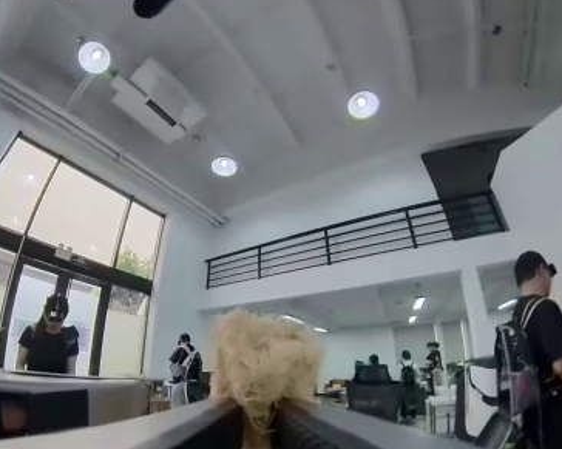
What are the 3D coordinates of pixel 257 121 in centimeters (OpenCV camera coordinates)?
(-48.5, -224.8, 502.1)

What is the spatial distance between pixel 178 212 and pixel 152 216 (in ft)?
2.036

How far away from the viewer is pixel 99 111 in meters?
3.688

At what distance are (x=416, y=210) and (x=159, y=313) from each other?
16.740 ft

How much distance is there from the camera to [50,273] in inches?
101.93

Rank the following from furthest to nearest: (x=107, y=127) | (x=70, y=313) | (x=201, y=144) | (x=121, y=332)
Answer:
(x=201, y=144), (x=107, y=127), (x=121, y=332), (x=70, y=313)

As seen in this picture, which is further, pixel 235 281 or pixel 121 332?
pixel 235 281

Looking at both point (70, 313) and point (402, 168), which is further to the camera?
point (402, 168)

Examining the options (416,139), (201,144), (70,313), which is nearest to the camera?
(70,313)

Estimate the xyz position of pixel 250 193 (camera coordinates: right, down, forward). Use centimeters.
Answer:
(-72.9, -76.9, 578.8)

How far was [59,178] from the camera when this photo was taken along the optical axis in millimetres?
3171

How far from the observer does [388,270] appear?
3.503 meters

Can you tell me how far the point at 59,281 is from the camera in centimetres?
268.4

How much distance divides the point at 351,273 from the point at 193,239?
3623 mm

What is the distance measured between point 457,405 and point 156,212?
20.373 feet

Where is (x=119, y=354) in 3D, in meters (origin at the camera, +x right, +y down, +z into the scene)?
(-2.844, 2.144, 3.074)

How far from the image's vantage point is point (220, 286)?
4.756 m

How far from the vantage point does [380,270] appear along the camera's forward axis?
11.667 feet

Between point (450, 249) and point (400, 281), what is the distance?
3.026 ft

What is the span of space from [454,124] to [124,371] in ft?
25.606

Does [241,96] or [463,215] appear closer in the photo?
[463,215]

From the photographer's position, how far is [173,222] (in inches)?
194.93

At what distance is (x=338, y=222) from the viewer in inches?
174.52
